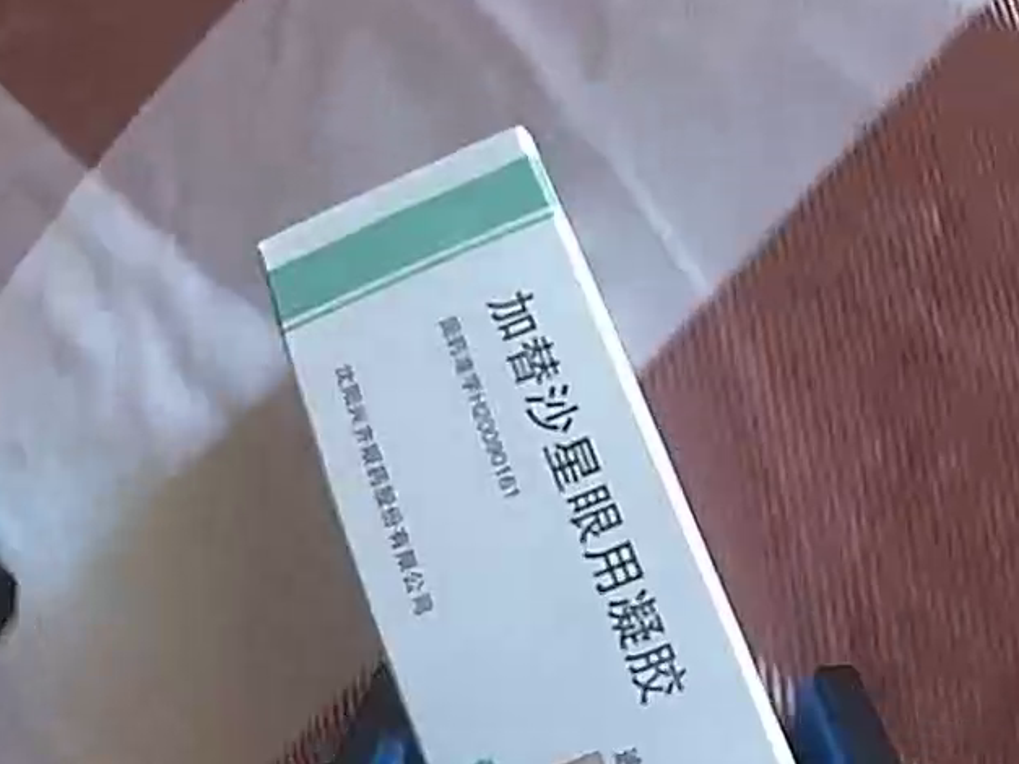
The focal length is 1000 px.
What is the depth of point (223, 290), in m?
0.155
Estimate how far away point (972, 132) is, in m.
0.134
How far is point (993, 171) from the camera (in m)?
0.133
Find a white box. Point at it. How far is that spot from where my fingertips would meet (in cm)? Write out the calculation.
Where the fingertips would meet: at (619, 697), depth ≈ 12.9 cm
White box: at (600, 738), depth ≈ 9.8 cm
Forward = object depth - fingertip depth = 9.8 - 12.9 = -3.1 cm
Right of the fingertips ≈ -0.2 cm
Down from the fingertips ≈ -0.4 cm
Distance = sqrt(forward^2 + right^2 + down^2) = sqrt((-3.1)^2 + (-0.2)^2 + (-0.4)^2) = 3.1 cm
